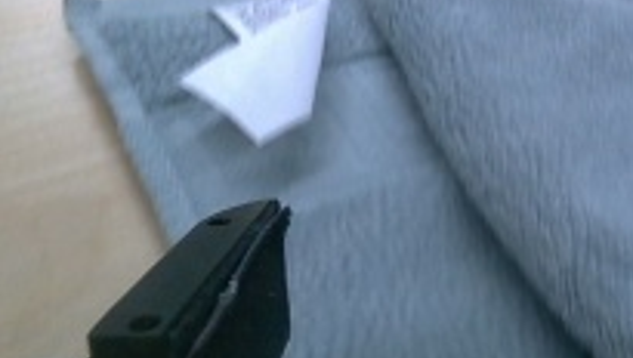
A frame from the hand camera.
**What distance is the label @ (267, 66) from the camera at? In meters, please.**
0.209 m

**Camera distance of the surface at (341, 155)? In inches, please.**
7.9 in

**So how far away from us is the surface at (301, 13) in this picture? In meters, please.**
0.223 m

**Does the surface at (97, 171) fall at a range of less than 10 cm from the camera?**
No

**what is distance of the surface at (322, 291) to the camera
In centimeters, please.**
17.0 cm

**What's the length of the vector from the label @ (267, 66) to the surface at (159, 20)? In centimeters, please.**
3.9 cm

